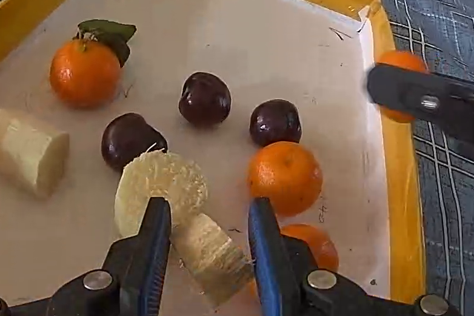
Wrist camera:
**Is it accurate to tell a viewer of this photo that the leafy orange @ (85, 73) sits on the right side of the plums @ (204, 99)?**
no

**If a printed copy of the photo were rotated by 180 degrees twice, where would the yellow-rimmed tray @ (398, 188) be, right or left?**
right

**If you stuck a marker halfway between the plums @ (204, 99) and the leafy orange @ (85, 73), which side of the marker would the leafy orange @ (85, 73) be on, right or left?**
left

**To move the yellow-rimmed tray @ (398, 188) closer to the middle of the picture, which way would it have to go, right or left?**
left

